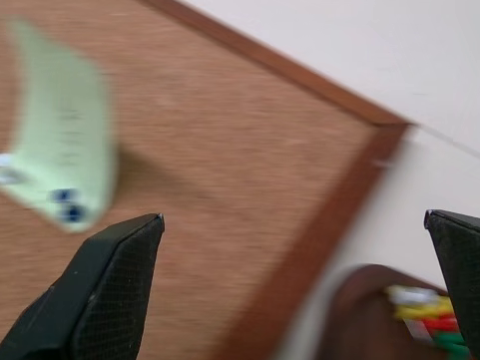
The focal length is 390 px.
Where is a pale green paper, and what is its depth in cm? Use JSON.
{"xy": [63, 149], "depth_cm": 16.2}
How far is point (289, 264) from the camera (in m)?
0.156
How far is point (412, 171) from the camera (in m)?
0.211
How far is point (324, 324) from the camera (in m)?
0.147
